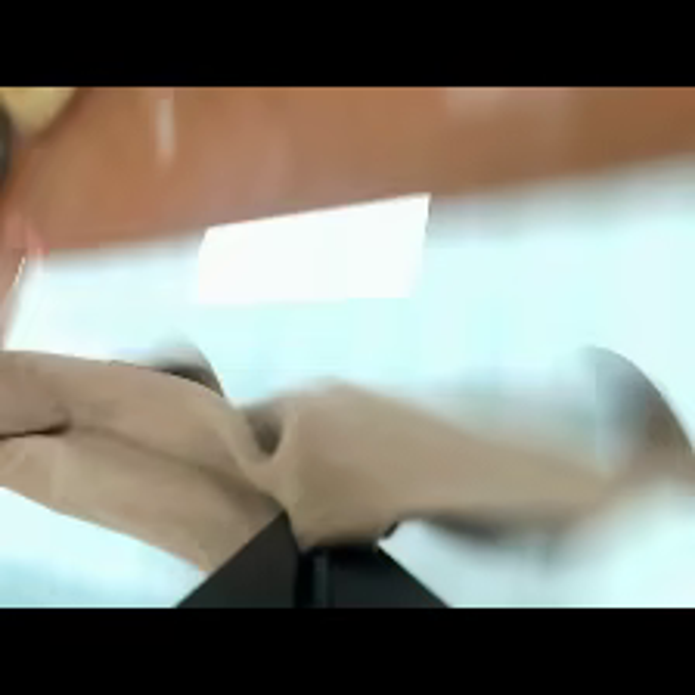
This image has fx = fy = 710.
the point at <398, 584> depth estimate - 0.14 m
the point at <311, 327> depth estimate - 0.69 m
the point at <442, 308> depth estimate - 0.62 m
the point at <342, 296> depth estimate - 0.68 m
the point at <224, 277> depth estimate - 0.78 m
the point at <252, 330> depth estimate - 0.73 m
